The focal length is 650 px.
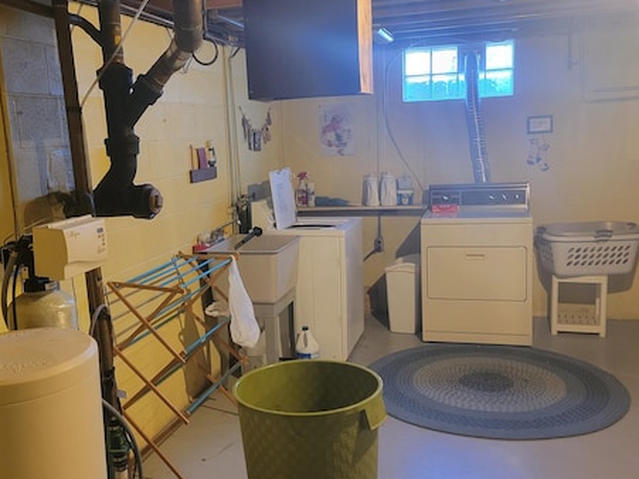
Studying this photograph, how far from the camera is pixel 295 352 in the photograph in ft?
13.5

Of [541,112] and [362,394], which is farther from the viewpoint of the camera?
[541,112]

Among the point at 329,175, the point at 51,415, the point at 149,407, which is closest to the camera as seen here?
the point at 51,415

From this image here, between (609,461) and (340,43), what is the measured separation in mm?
2108

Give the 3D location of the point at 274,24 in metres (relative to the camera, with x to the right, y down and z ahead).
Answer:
(-0.18, -0.83, 2.53)

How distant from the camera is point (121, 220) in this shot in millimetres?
2854

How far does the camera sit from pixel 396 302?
4.65 m

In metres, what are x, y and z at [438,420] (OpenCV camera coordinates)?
(0.60, 0.91, 3.30)

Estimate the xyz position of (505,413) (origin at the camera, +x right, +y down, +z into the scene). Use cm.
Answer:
(94, 88, 336)

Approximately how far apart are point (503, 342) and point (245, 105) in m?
2.31

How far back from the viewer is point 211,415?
3408 millimetres

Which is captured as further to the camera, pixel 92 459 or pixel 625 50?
pixel 625 50

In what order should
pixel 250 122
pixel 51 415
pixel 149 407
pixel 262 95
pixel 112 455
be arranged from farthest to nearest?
pixel 250 122 → pixel 149 407 → pixel 262 95 → pixel 112 455 → pixel 51 415

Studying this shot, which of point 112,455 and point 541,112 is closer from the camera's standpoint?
point 112,455

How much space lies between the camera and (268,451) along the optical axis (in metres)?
1.90

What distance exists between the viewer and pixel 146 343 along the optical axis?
3.06m

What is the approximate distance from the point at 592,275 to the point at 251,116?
2.53m

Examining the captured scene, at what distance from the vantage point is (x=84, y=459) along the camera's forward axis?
1.53 meters

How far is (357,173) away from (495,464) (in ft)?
9.17

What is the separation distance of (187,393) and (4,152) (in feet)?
5.87

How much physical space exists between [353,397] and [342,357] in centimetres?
190

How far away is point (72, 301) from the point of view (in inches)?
77.0

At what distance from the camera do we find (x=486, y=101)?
4.88 meters
